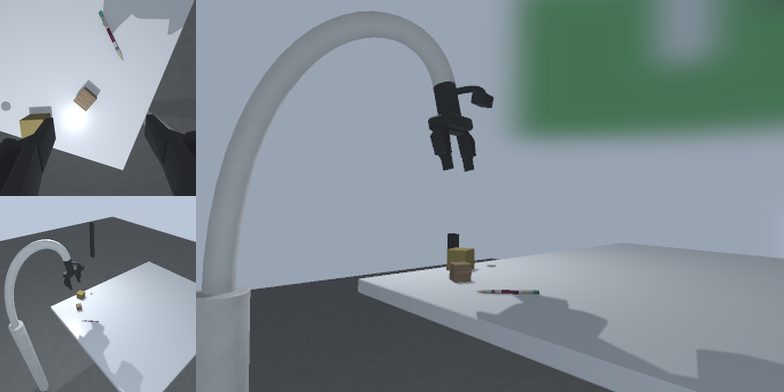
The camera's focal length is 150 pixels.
The depth of the cube at <32, 123> is 325 mm.
Comparing the coin at <5, 106> with point <125, 187>, the nearer to the camera is the coin at <5, 106>.
The block at <85, 99> is at a depth of 329 mm.
From the lens, the pencil at <110, 35> is about 335 mm away.
Comparing how far point <45, 175> and point <100, 30> are from the camera, the farther is point <45, 175>.
Measured from the camera, point <83, 20> is 337 mm away.
Point <58, 185> appears at a camera distance of 1427 mm.
